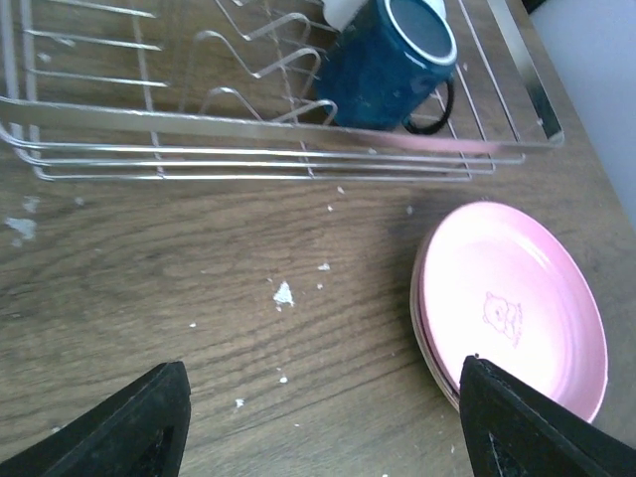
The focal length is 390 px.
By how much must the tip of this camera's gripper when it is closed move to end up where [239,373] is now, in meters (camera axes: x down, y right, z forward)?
(0.050, -0.054, 0.156)

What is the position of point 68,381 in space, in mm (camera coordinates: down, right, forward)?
(75, -136, 207)

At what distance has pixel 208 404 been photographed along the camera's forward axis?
9.28 inches

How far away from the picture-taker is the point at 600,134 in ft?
2.194

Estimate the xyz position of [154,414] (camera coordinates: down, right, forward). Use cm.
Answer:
(3.4, -3.3, 7.5)

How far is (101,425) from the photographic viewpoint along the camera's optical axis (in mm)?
62

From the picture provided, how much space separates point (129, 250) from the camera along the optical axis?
0.243 metres

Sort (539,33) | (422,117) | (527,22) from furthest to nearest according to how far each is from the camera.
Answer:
(539,33) > (527,22) > (422,117)

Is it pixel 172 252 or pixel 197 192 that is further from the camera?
pixel 197 192

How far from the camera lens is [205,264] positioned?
10.38 inches

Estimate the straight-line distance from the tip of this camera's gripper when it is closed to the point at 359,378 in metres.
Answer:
0.209

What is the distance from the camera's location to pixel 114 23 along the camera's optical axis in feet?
0.951

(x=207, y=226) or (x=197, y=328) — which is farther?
(x=207, y=226)

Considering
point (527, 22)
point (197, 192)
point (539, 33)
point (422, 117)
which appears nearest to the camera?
point (197, 192)

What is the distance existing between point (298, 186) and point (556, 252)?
10.24 inches

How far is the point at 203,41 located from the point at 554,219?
459 mm

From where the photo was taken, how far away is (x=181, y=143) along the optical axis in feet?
0.934

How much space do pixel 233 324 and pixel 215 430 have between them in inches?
2.54

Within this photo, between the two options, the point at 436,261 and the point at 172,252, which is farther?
the point at 436,261

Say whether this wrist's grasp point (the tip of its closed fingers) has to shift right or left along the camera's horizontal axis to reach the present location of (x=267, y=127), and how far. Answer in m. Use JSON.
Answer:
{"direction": "left", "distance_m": 0.027}

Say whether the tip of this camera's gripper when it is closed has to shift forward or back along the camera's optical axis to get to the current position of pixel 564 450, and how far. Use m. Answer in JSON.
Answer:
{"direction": "back", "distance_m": 0.041}

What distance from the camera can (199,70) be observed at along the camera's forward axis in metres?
0.313

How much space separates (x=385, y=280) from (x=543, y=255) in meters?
0.169

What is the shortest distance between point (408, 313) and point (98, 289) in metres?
0.234

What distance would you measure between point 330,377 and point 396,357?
0.063 m

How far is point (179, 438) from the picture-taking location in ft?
0.287

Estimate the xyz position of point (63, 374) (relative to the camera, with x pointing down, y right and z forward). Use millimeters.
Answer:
(71, -139, 206)
